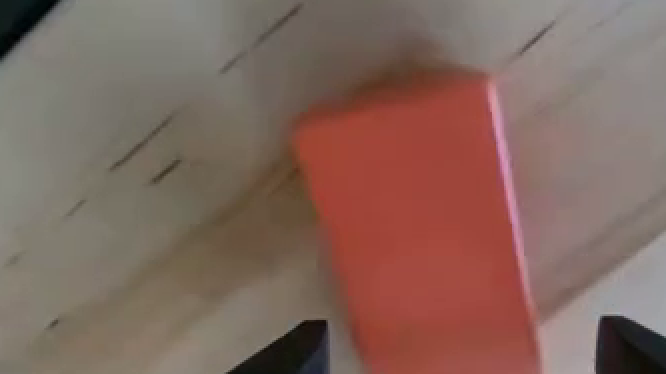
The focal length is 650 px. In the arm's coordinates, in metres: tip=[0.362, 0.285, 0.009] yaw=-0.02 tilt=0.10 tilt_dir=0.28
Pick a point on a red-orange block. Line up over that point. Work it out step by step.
Red-orange block: at (403, 149)
Where the gripper would land: (472, 342)
Error right in the image: about -0.012 m
Error up in the image: about 0.035 m
Image right, in the arm's axes = (cos(yaw), sin(yaw)) = (cos(-0.02), sin(-0.02)) = (1.000, -0.020)
Image up, in the arm's axes = (-sin(yaw), cos(yaw)) = (0.020, 1.000)
Move = error right * image right + error up * image up = -0.012 * (1.000, -0.020) + 0.035 * (0.020, 1.000) = (-0.011, 0.035) m
Target = tip + move = (0.362, 0.285) + (-0.011, 0.035) = (0.351, 0.320) m
Length of the move = sqrt((-0.011)^2 + 0.035^2) = 0.037 m
Already lined up (within 0.02 m)? 0.037 >= 0.02, so no
